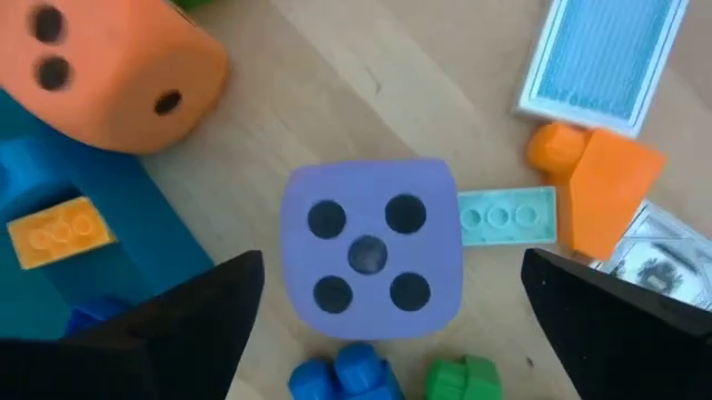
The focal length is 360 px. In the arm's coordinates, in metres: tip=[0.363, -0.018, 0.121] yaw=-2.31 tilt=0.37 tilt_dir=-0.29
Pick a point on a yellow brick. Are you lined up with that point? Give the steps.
Yellow brick: at (61, 235)
Going straight down, the gripper lands at: (405, 226)
Gap right in the picture ≈ -0.217 m
Gap up in the picture ≈ -0.007 m
Picture right, in the arm's axes = (cos(yaw), sin(yaw)) = (cos(-2.31), sin(-2.31)) = (-0.674, -0.739)
Picture up, in the arm's axes = (-sin(yaw), cos(yaw)) = (0.739, -0.674)
Move = gap right × picture right + gap up × picture up = -0.217 × (-0.674, -0.739) + (-0.007) × (0.739, -0.674) = (0.141, 0.165) m
Goal = tip + move = (0.363, -0.018) + (0.141, 0.165) = (0.504, 0.147) m
Distance to move = √(0.141² + 0.165²) = 0.217 m
Lined up (within 0.02 m)? 0.217 ≥ 0.02, so no
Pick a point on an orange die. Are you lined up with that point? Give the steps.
Orange die: at (106, 78)
Going straight down, the gripper lands at: (405, 226)
Gap right in the picture ≈ -0.131 m
Gap up in the picture ≈ 0.073 m
Picture right, in the arm's axes = (cos(yaw), sin(yaw)) = (cos(-2.31), sin(-2.31)) = (-0.674, -0.739)
Picture up, in the arm's axes = (-sin(yaw), cos(yaw)) = (0.739, -0.674)
Move = gap right × picture right + gap up × picture up = -0.131 × (-0.674, -0.739) + 0.073 × (0.739, -0.674) = (0.142, 0.048) m
Goal = tip + move = (0.363, -0.018) + (0.142, 0.048) = (0.505, 0.030) m
Distance to move = √(0.142² + 0.048²) = 0.150 m
Lined up (within 0.02 m)? 0.150 ≥ 0.02, so no
